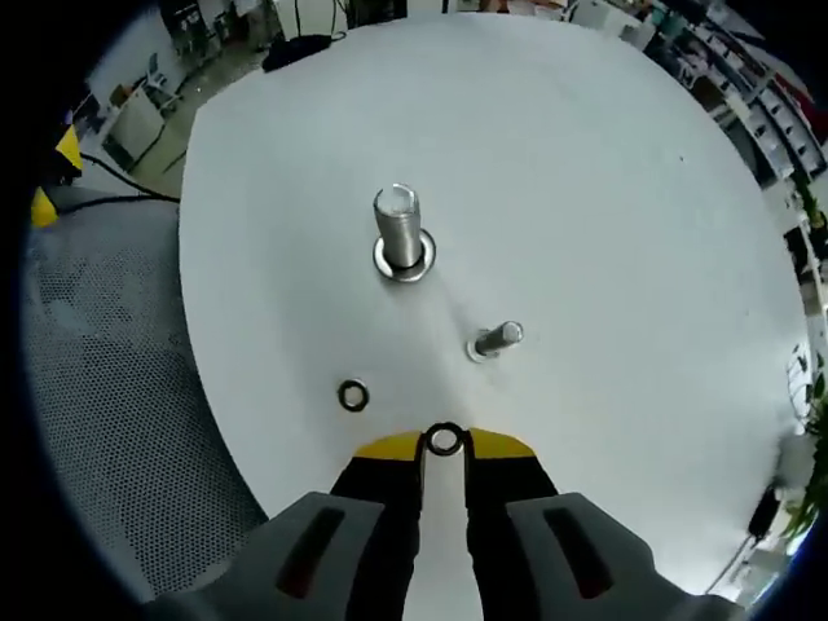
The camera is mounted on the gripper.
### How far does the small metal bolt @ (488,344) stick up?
It stands 5.9 cm high.

